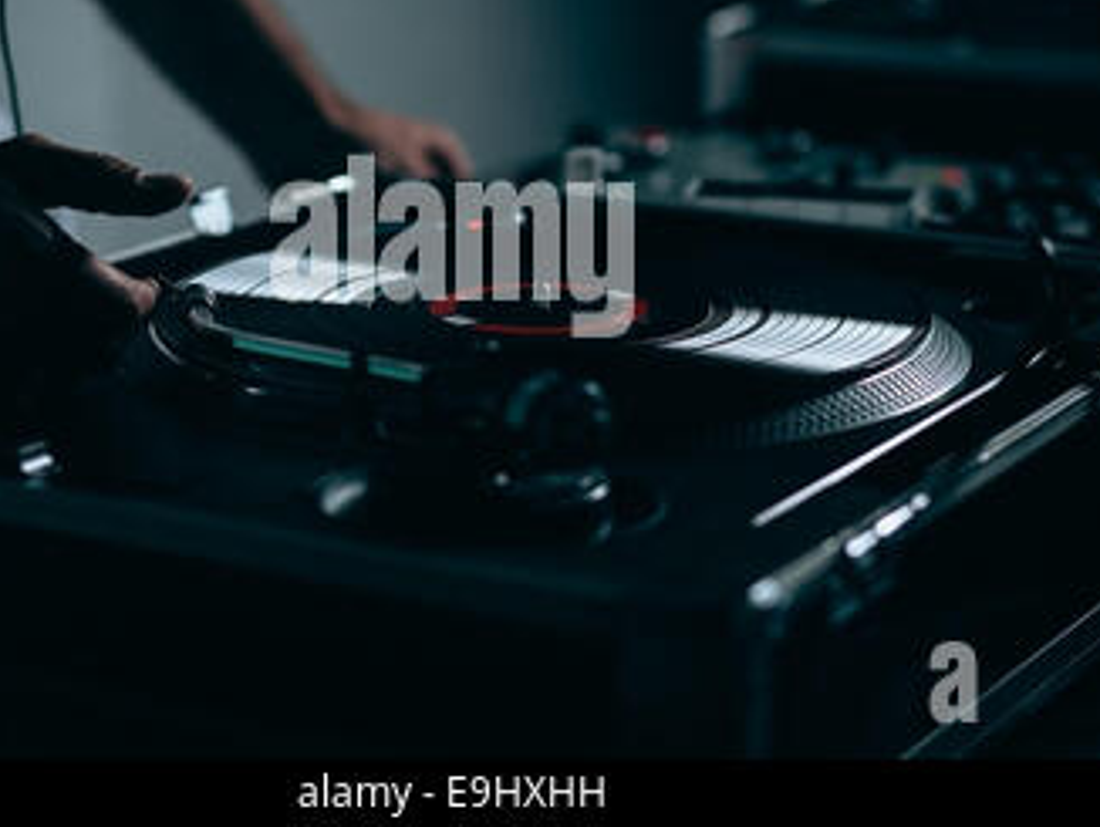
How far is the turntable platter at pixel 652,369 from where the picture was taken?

~121 cm.

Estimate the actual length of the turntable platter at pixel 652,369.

~32 cm.

